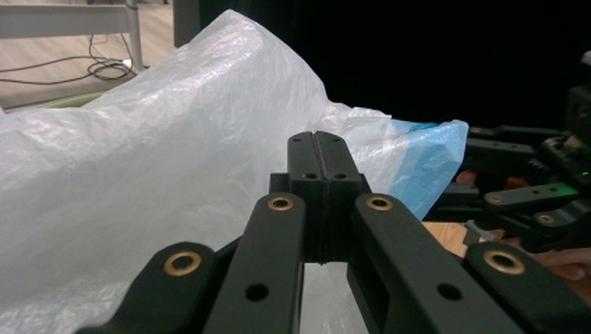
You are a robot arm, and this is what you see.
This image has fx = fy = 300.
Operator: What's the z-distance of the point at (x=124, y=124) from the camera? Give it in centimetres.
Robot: 13.7 centimetres
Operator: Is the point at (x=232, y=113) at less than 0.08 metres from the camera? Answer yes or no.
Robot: no
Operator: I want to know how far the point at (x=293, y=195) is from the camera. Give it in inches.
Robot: 3.2 inches
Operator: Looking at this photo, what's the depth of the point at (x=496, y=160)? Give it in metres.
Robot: 0.208 metres
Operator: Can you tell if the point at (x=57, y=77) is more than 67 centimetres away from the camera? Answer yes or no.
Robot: yes
